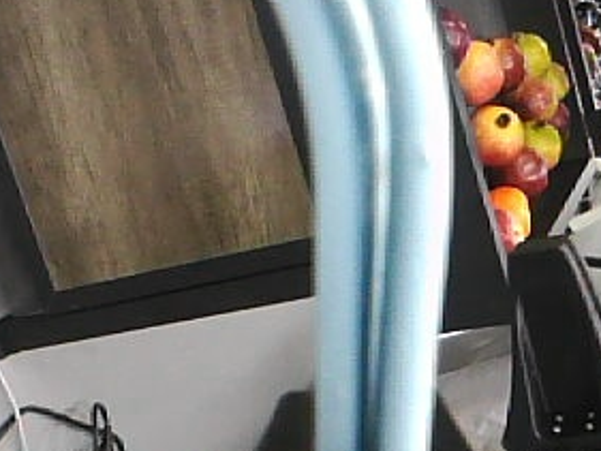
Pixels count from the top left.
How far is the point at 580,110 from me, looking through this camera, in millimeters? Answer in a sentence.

The point at 580,110 appears at a camera distance of 1702 millimeters.

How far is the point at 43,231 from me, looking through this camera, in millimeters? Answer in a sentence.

The point at 43,231 appears at a camera distance of 1401 millimeters.

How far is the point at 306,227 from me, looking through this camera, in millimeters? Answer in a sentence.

The point at 306,227 appears at a camera distance of 1261 millimeters.

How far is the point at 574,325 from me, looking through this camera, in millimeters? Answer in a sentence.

The point at 574,325 appears at a camera distance of 391 millimeters.

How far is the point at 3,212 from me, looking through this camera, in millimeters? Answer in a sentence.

The point at 3,212 appears at a camera distance of 1446 millimeters.

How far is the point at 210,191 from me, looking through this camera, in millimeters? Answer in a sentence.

The point at 210,191 appears at a camera distance of 1290 millimeters.

